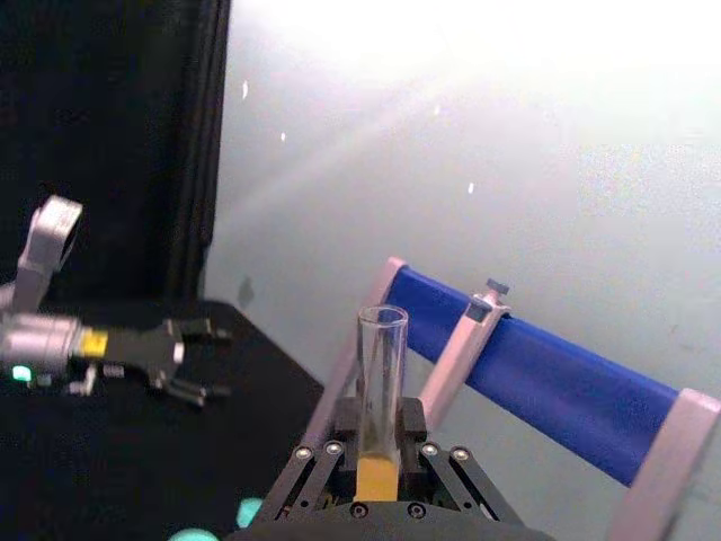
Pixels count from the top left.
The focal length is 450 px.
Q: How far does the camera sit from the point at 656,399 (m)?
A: 0.278m.
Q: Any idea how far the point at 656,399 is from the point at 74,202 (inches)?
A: 38.4in.
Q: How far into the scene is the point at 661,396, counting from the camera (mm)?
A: 278mm.
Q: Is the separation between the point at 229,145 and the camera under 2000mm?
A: Yes.
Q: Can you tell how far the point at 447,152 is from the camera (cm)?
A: 54.0cm.
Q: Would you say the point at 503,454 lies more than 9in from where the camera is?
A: Yes.
